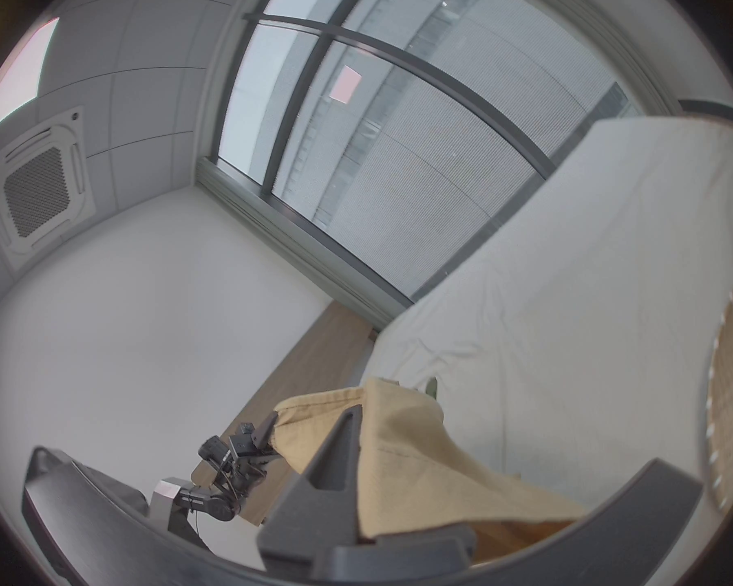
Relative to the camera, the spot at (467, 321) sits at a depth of 73.8 cm.
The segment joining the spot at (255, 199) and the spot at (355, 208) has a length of 89.0 cm.
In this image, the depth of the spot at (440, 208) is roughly 136.6 cm.
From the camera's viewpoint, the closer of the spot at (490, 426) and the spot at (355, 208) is the spot at (490, 426).
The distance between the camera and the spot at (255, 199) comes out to 161.5 cm.
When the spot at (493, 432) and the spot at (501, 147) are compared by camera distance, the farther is the spot at (501, 147).
